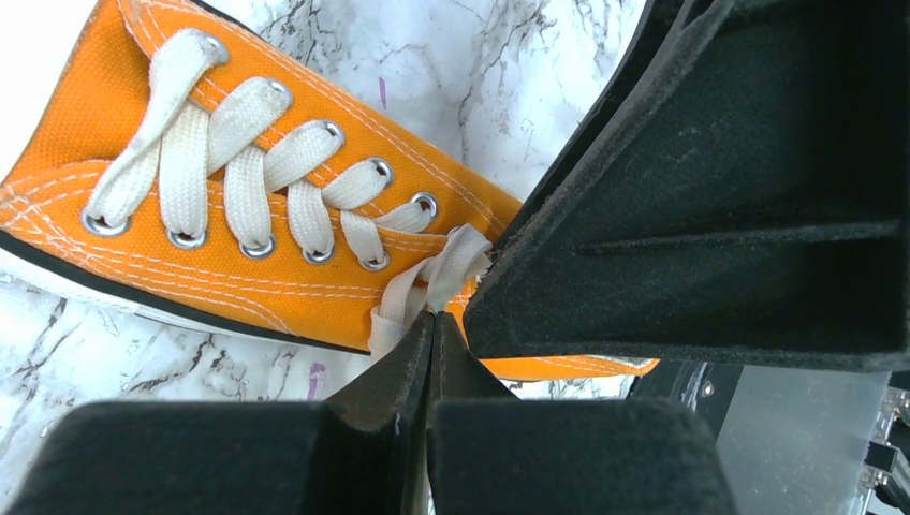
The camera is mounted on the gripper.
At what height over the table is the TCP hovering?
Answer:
52 millimeters
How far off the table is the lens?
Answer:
177 millimeters
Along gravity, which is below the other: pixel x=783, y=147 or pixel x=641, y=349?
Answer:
pixel x=641, y=349
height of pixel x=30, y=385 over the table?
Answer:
0 millimeters
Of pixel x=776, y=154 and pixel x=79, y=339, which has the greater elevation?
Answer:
pixel x=776, y=154
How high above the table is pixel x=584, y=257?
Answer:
113 millimeters
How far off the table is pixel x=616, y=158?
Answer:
121 millimeters
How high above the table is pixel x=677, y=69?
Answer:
132 millimeters
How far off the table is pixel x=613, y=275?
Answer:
116 millimeters
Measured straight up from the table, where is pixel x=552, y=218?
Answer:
109 millimeters
